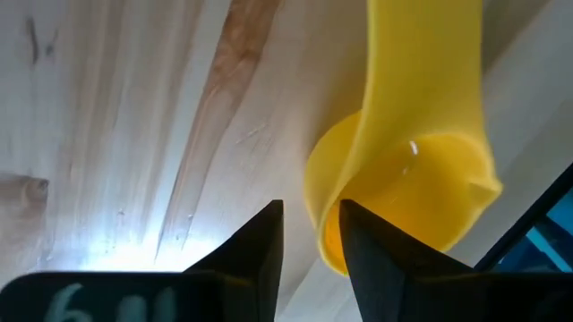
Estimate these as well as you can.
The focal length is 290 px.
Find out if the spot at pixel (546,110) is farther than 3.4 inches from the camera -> Yep
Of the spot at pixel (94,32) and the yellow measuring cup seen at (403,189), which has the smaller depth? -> spot at pixel (94,32)
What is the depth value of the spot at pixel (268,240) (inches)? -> 2.8
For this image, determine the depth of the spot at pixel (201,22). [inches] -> 3.8
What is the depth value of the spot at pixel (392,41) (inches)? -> 4.1
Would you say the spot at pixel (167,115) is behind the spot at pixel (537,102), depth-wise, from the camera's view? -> Nope
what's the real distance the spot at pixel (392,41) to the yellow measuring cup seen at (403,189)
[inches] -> 2.8
